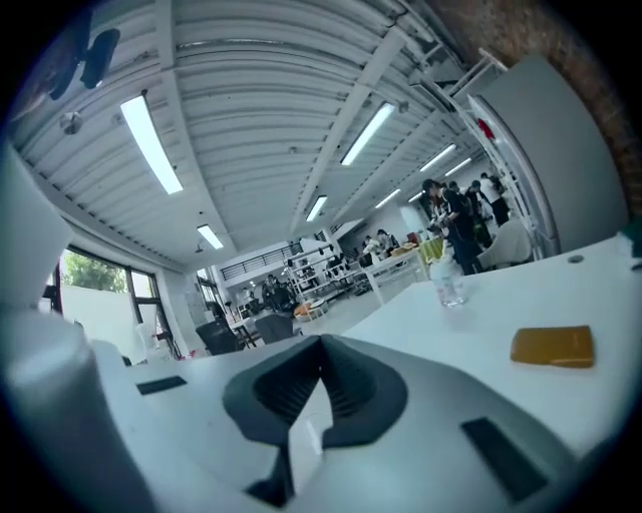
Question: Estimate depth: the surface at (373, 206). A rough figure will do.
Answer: 4.8 meters

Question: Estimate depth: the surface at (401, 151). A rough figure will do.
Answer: 2.9 meters

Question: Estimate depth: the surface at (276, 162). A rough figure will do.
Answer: 2.2 meters

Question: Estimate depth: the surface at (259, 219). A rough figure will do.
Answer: 3.8 meters

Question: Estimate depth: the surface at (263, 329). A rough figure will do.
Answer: 1.6 meters

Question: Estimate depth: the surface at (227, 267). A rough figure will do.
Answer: 4.4 meters

